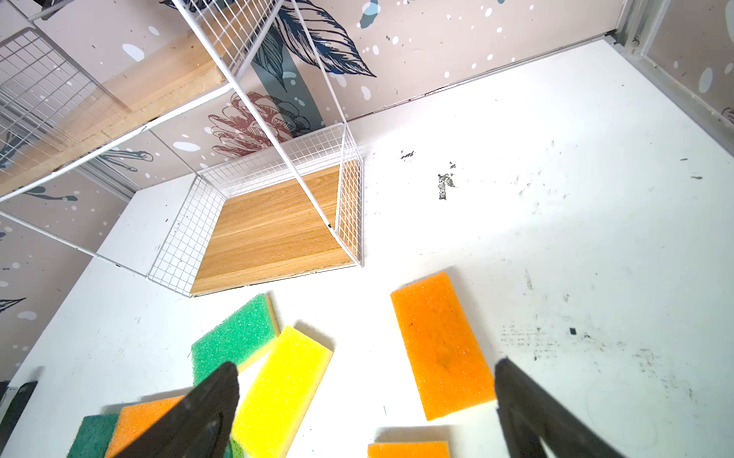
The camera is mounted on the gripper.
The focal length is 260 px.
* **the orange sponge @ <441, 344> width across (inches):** 2.6
